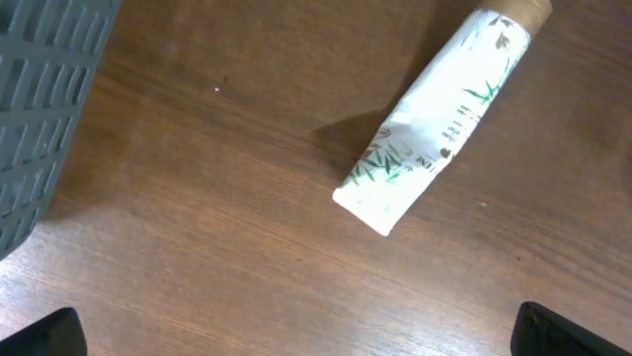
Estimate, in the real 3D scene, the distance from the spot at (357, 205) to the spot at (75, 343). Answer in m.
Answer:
0.260m
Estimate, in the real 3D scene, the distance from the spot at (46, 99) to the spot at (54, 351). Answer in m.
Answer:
0.229m
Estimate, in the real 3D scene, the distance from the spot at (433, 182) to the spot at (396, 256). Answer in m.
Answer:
0.071m
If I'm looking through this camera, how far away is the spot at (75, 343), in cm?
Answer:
9.0cm
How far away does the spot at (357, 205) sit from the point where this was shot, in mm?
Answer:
336mm
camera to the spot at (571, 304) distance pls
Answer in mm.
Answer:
399mm
